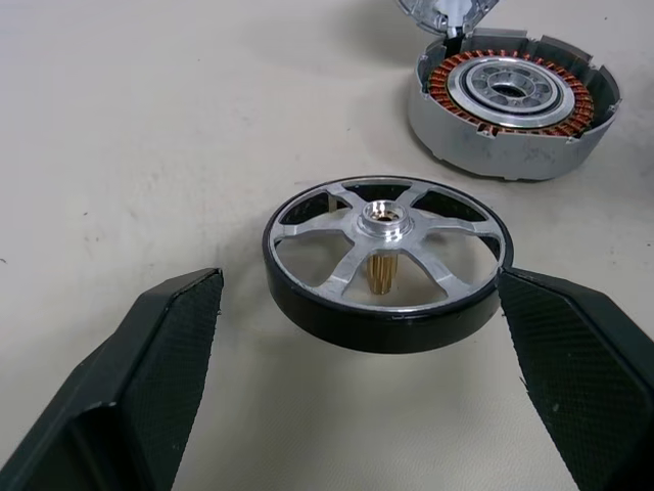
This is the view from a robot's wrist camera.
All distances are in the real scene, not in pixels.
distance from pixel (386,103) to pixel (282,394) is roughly 0.162 m
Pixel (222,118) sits 0.216 m from the camera.
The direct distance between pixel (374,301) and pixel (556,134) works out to 0.106 m.
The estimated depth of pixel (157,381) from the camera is 0.065 m.
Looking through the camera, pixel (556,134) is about 0.167 m away.
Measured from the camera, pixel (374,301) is 0.150 m away.
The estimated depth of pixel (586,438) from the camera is 0.069 m.
